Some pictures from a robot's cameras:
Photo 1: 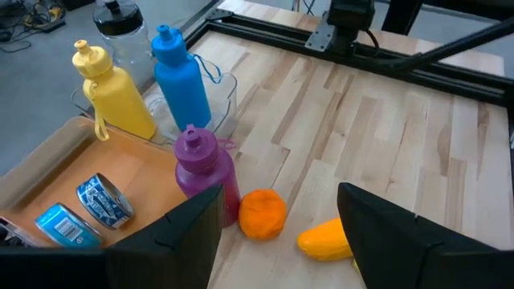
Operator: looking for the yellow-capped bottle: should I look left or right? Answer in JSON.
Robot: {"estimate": "left"}
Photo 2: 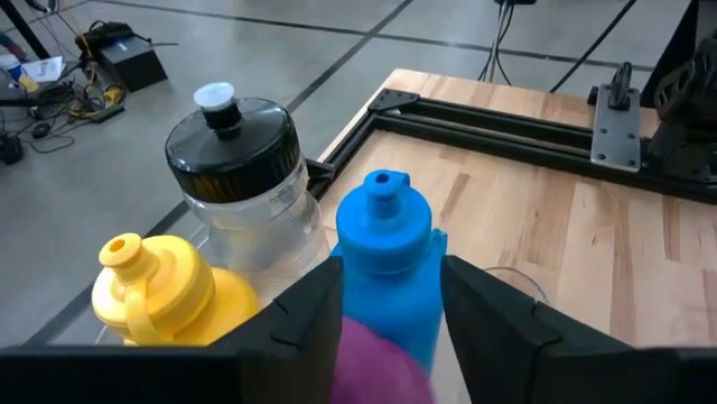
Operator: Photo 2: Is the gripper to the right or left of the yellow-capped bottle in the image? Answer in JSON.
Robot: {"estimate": "right"}
